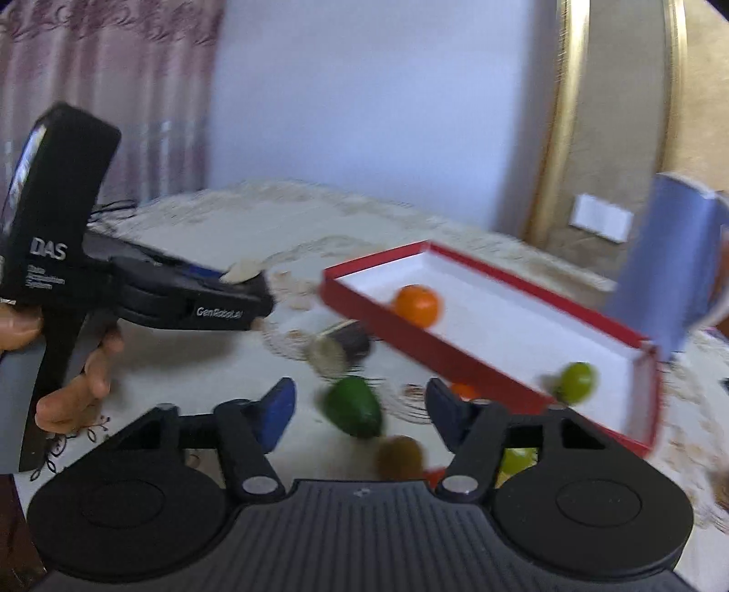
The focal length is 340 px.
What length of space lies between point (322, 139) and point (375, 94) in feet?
0.781

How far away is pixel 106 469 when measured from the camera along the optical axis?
1.95 inches

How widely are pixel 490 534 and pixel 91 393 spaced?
7.52 inches

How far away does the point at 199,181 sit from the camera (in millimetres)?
1276

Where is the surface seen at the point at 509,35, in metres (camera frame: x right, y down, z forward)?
(0.442, -0.796, 0.703)

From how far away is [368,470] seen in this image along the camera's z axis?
0.569 ft

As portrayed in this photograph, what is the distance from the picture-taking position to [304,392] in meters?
0.223

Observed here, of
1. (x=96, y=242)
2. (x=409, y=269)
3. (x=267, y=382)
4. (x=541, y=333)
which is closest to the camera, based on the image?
(x=96, y=242)

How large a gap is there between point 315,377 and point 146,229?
0.412 m

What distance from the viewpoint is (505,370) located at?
0.268 metres

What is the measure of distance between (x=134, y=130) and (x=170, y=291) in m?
1.227

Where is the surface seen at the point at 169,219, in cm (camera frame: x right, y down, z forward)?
(-32.5, -14.4, 50.5)

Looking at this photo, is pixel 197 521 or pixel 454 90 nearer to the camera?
pixel 197 521

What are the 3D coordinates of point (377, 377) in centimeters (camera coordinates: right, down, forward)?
(1.2, 5.4, 24.6)

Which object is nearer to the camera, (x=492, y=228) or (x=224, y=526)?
(x=224, y=526)

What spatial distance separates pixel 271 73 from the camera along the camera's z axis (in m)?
1.008

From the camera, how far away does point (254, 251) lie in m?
0.422

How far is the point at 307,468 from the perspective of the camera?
0.169 m

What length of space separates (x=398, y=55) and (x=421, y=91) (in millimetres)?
147

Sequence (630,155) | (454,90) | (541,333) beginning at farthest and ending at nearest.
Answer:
1. (454,90)
2. (630,155)
3. (541,333)

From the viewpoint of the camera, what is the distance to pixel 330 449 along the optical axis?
18.3 cm

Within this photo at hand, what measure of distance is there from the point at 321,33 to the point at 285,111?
322mm
